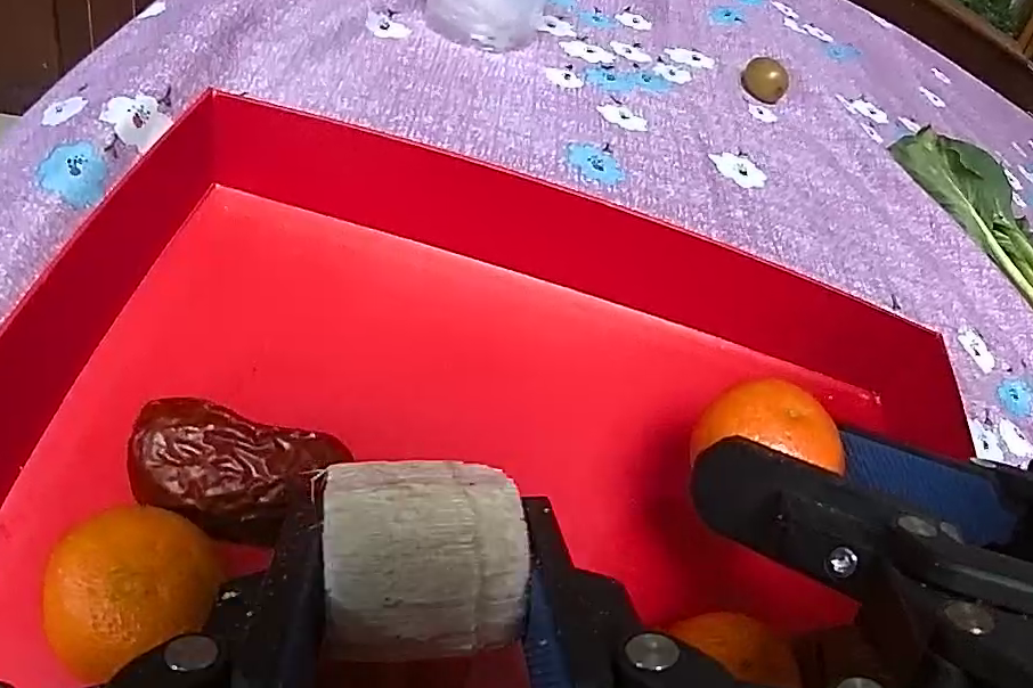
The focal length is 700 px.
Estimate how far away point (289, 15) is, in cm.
27.2
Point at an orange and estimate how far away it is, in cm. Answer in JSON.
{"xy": [761, 417], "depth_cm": 12.7}
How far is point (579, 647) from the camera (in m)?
0.079
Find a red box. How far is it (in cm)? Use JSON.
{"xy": [538, 204], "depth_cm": 18.1}
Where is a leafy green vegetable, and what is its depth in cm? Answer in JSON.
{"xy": [983, 216], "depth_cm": 28.3}
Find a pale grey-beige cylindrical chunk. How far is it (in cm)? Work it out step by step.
Location: (424, 558)
Edge pixels: (323, 563), (531, 557)
Size in pixels = √((531 − 323)² + (563 − 557)²) = 208 px
Real size ≈ 3.0 cm
Depth = focal length × real size ÷ size in pixels = 700 × 3.0 ÷ 208 = 10.1 cm
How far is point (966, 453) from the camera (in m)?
0.148
